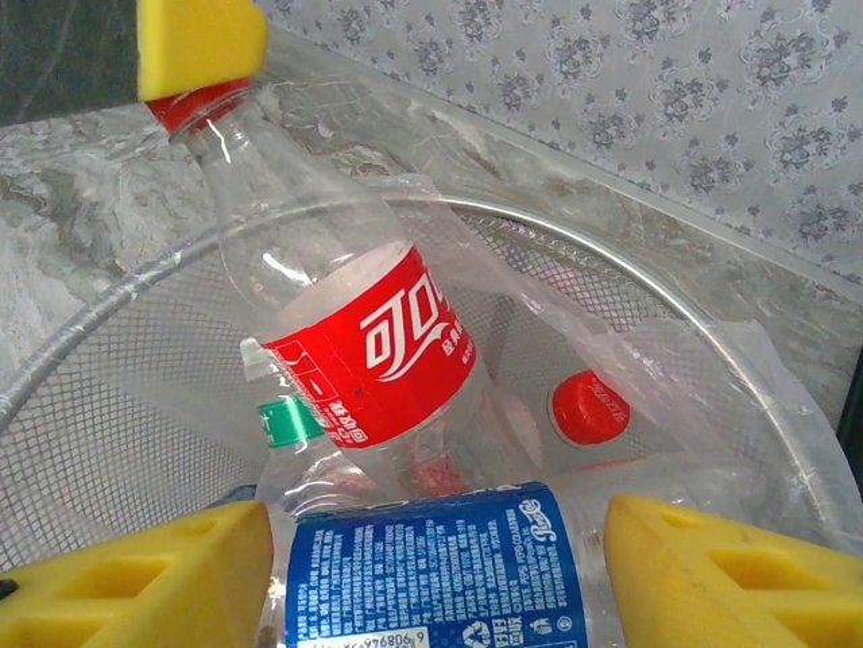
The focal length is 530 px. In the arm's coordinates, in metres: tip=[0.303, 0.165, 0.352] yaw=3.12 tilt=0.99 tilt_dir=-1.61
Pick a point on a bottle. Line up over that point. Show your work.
Bottle: at (340, 296)
Where the gripper would land: (429, 615)
Offset right in the image ≈ -0.028 m
Offset up in the image ≈ 0.071 m
Image right, in the arm's axes = (cos(yaw), sin(yaw)) = (cos(3.12), sin(3.12)) = (-1.000, 0.022)
Image up, in the arm's axes = (-sin(yaw), cos(yaw)) = (-0.022, -1.000)
Move = offset right × image right + offset up × image up = -0.028 × (-1.000, 0.022) + 0.071 × (-0.022, -1.000) = (0.026, -0.072) m
New position = tip + move = (0.303, 0.165) + (0.026, -0.072) = (0.329, 0.093) m
Distance to move = √(0.026² + (-0.072)²) = 0.077 m
Lined up to begin with (within 0.02 m)? 0.077 ≥ 0.02, so no
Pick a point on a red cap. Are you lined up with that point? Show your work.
Red cap: at (588, 412)
Where the gripper would land: (429, 615)
Offset right in the image ≈ 0.064 m
Offset up in the image ≈ 0.062 m
Image right, in the arm's axes = (cos(yaw), sin(yaw)) = (cos(3.12), sin(3.12)) = (-1.000, 0.022)
Image up, in the arm's axes = (-sin(yaw), cos(yaw)) = (-0.022, -1.000)
Move = offset right × image right + offset up × image up = 0.064 × (-1.000, 0.022) + 0.062 × (-0.022, -1.000) = (-0.065, -0.061) m
New position = tip + move = (0.303, 0.165) + (-0.065, -0.061) = (0.238, 0.104) m
Distance to move = √((-0.065)² + (-0.061)²) = 0.089 m
Lined up (within 0.02 m)? 0.089 ≥ 0.02, so no
